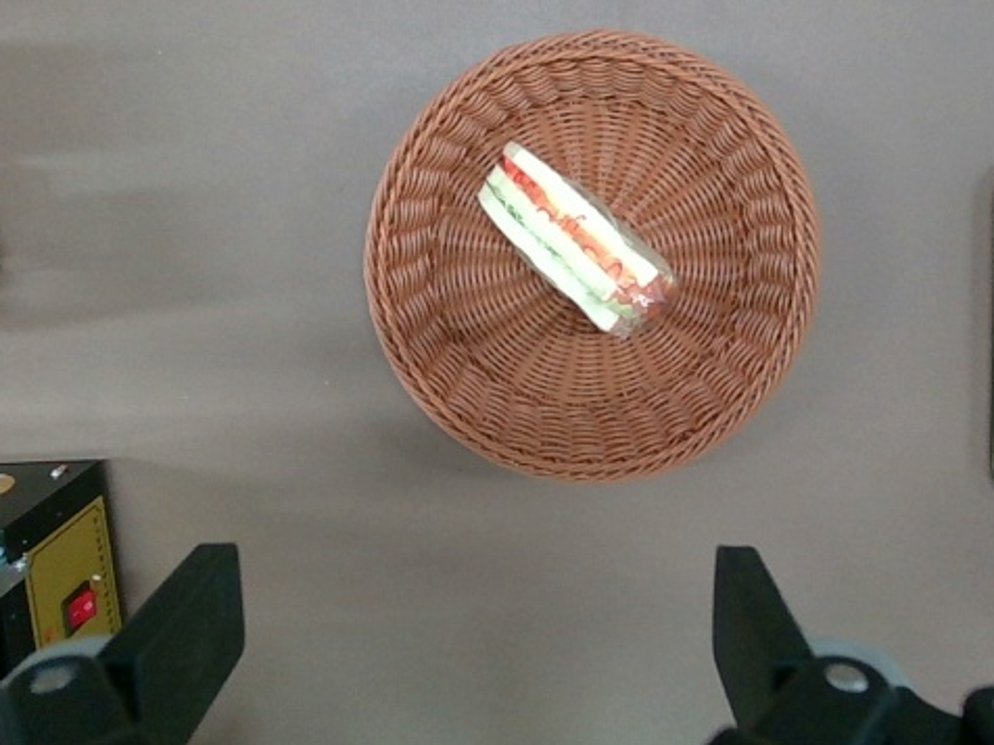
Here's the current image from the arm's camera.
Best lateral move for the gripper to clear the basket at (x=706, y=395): left.
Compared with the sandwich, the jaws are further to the left in the image.
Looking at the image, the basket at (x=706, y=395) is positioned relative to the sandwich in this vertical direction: down.
